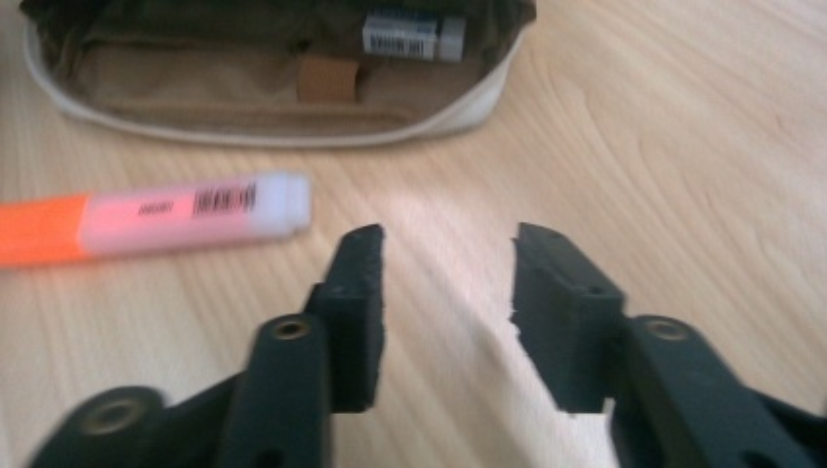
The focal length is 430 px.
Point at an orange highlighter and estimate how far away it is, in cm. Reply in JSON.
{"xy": [254, 207], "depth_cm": 15.0}
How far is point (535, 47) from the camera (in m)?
0.196
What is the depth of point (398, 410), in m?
0.130
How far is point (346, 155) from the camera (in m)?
0.176
